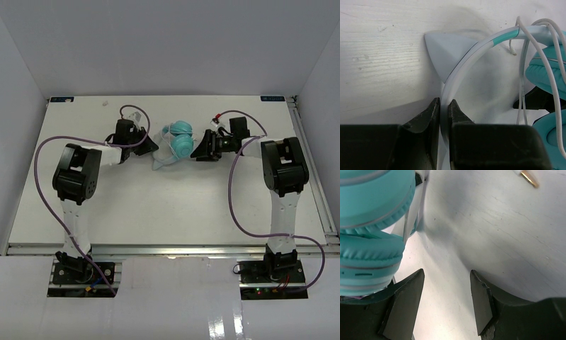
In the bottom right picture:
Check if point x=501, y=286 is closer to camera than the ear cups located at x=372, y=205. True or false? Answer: false
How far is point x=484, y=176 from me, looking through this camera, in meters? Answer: about 0.122 meters
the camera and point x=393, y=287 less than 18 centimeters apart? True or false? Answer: true
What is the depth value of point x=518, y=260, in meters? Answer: about 0.105 meters
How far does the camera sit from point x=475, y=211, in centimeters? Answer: about 13.6 centimeters
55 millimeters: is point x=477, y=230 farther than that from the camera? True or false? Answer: true
